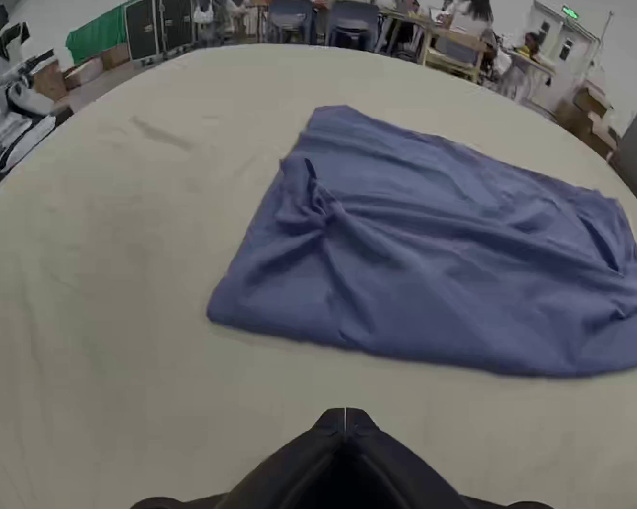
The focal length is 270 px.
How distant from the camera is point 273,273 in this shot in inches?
8.54

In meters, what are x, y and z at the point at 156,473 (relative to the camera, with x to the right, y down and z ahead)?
(-0.109, 0.132, 0.115)

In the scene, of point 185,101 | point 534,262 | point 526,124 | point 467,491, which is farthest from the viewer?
point 526,124

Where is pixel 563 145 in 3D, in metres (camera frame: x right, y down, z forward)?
(0.772, -0.401, 0.601)

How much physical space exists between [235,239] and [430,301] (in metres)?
0.175

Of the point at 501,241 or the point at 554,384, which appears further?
the point at 501,241

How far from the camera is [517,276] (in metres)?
0.227

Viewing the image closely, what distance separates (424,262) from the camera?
0.752 feet

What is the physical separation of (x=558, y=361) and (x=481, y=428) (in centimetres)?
11.1

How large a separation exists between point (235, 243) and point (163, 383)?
0.130m

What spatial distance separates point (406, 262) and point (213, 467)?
0.216 meters

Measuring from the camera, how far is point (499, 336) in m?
0.183

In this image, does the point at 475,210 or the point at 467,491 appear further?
the point at 475,210

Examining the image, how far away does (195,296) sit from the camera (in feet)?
0.657

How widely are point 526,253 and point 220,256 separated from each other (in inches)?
12.35

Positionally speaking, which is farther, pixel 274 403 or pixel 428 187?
pixel 428 187

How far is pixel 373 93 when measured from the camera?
521 mm

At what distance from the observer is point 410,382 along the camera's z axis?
0.541ft

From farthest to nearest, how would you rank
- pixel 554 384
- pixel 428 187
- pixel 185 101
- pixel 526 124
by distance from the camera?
pixel 526 124 → pixel 185 101 → pixel 428 187 → pixel 554 384

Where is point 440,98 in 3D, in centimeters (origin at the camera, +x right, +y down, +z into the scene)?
(29.4, -41.1, 58.1)

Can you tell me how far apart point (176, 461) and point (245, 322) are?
0.359ft

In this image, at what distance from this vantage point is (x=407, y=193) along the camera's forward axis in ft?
0.956

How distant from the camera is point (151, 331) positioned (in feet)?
0.587
